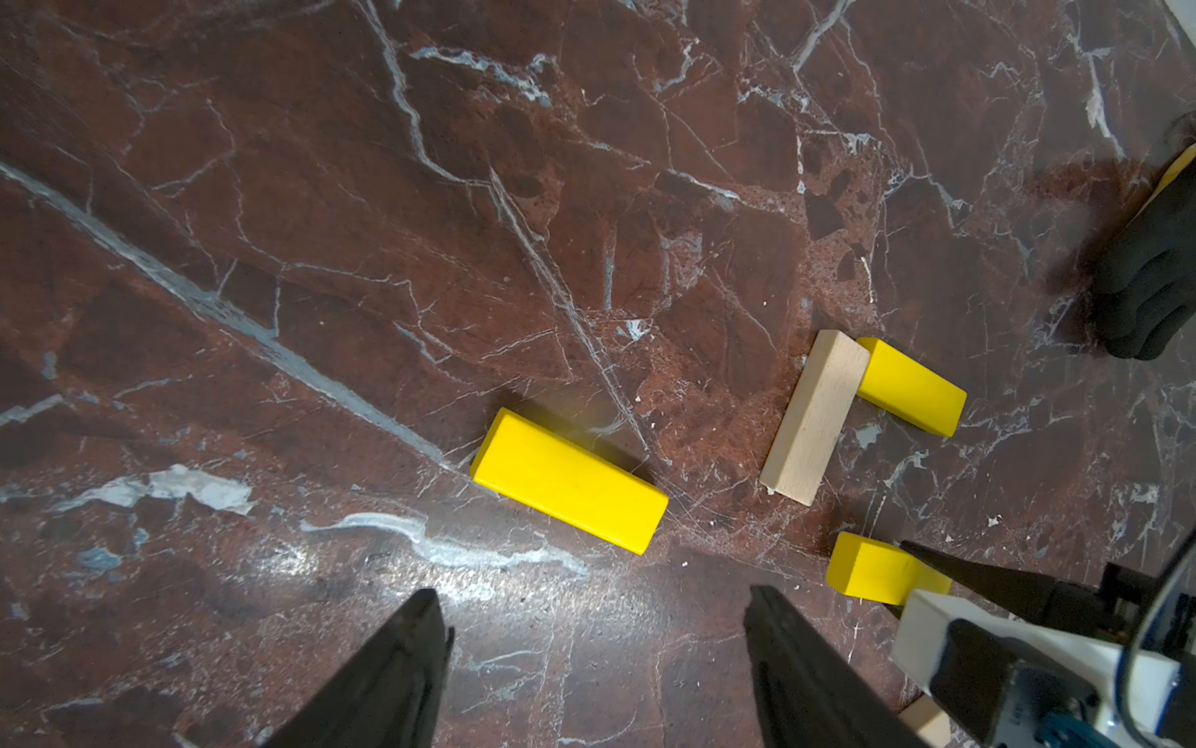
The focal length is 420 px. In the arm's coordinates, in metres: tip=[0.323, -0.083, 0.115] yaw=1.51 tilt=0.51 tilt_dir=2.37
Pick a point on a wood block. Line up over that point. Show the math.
Wood block: pixel (836, 364)
Where the gripper would land: (523, 479)
Offset right in the image ≈ 0.174 m
Offset up in the image ≈ 0.042 m
Image right, in the arm's axes = (cos(yaw), sin(yaw)) = (cos(1.51), sin(1.51)) = (0.061, 0.998)
Image up, in the arm's axes = (-sin(yaw), cos(yaw)) = (-0.998, 0.061)
Move = offset right · image right + offset up · image up = 0.174 · (0.061, 0.998) + 0.042 · (-0.998, 0.061) = (-0.031, 0.176) m
New position = tip + move = (0.323, -0.083) + (-0.031, 0.176) = (0.292, 0.093) m
Distance to move = √((-0.031)² + 0.176²) = 0.179 m
Lined up to begin with (within 0.02 m)? 0.179 ≥ 0.02, so no
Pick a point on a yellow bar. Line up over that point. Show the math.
Yellow bar: pixel (537, 469)
Where the gripper would land: (523, 479)
Offset right in the image ≈ 0.007 m
Offset up in the image ≈ 0.003 m
Image right, in the arm's axes = (cos(yaw), sin(yaw)) = (cos(1.51), sin(1.51)) = (0.061, 0.998)
Image up, in the arm's axes = (-sin(yaw), cos(yaw)) = (-0.998, 0.061)
Move = offset right · image right + offset up · image up = 0.007 · (0.061, 0.998) + 0.003 · (-0.998, 0.061) = (-0.003, 0.007) m
New position = tip + move = (0.323, -0.083) + (-0.003, 0.007) = (0.320, -0.076) m
Distance to move = √((-0.003)² + 0.007²) = 0.008 m
Lined up to begin with (within 0.02 m)? 0.008 < 0.02, so yes
